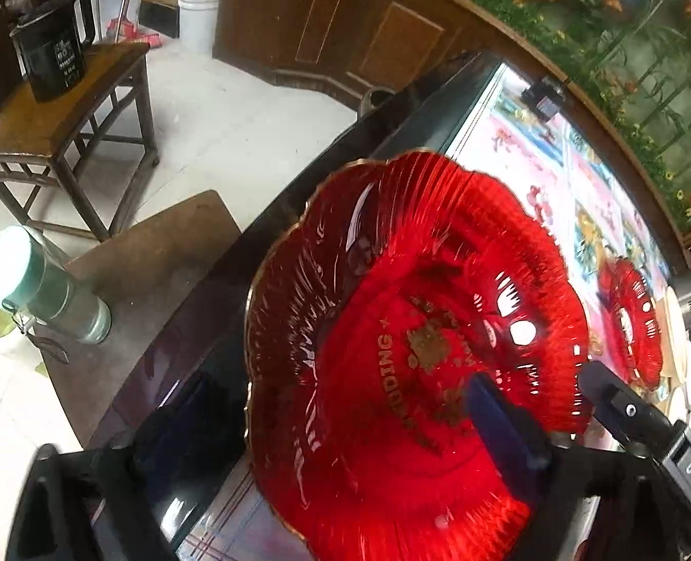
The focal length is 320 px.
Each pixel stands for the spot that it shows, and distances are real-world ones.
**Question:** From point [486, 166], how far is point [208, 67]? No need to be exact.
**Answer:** 152cm

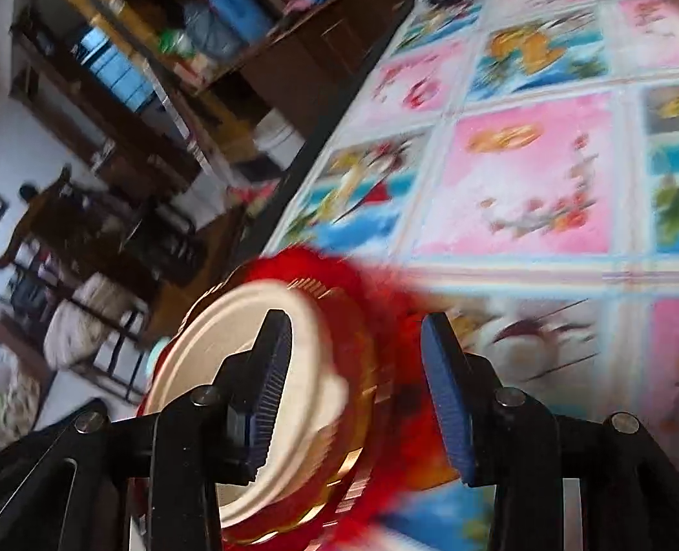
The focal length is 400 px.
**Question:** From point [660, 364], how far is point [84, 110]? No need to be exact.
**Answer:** 401cm

